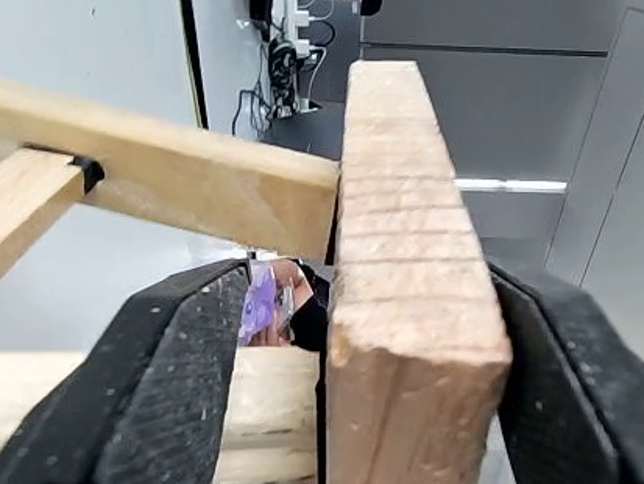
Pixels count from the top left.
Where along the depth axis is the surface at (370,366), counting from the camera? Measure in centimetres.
6.8
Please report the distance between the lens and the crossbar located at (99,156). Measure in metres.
0.175
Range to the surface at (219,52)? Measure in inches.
29.6
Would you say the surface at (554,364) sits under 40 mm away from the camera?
no
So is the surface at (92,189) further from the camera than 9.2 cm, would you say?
yes
